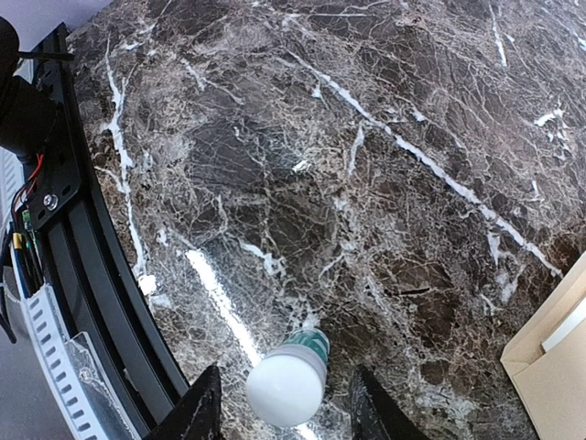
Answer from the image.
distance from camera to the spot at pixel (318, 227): 18.1 cm
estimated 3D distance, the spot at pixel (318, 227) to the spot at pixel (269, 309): 5.4 cm
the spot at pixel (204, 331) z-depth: 17.7 cm
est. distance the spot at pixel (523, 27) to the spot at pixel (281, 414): 34.3 cm
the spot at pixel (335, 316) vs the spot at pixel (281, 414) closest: the spot at pixel (281, 414)
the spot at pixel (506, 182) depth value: 16.8 cm
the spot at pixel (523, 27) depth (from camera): 19.3 cm
